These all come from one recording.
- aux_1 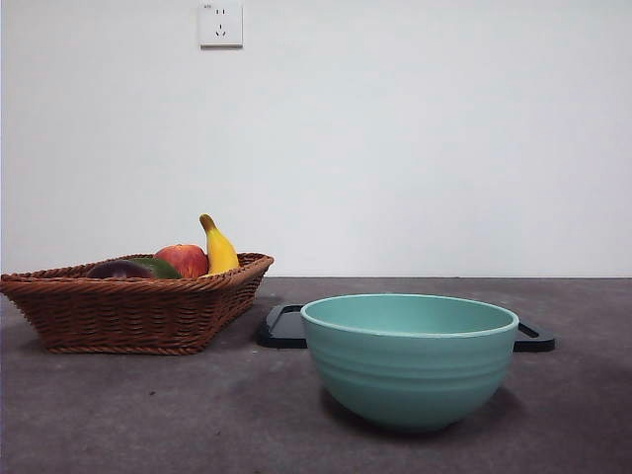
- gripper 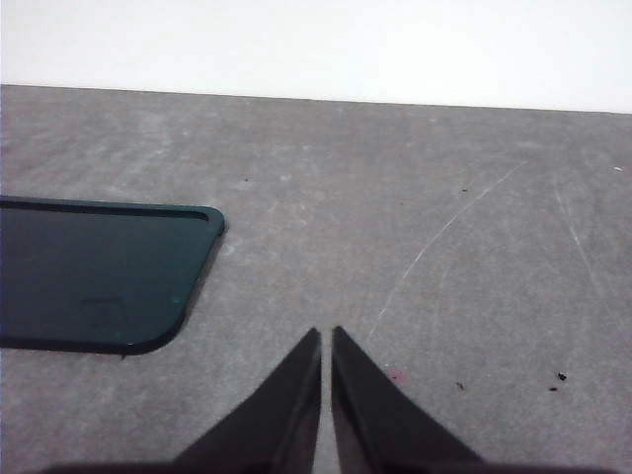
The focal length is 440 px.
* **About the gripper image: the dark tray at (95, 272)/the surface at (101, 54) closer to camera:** dark tray at (95, 272)
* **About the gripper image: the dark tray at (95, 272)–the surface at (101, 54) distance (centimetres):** 48.6
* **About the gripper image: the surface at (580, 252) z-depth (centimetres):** 36.6
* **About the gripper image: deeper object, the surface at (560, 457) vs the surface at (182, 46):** surface at (182, 46)
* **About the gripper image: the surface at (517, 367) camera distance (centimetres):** 26.4
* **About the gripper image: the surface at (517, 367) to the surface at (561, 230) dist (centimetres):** 17.9
